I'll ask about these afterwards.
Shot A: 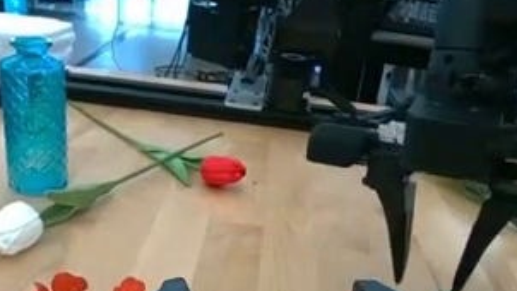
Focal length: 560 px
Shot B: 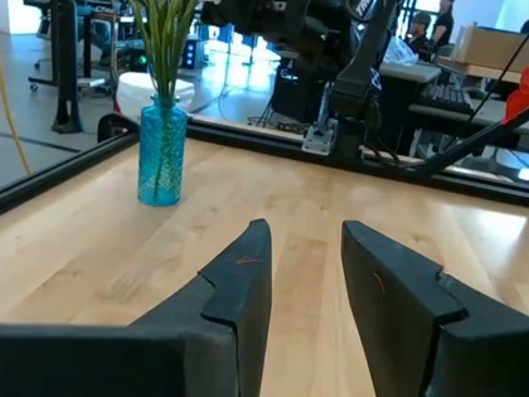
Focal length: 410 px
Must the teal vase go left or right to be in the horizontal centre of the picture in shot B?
right
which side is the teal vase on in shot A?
left
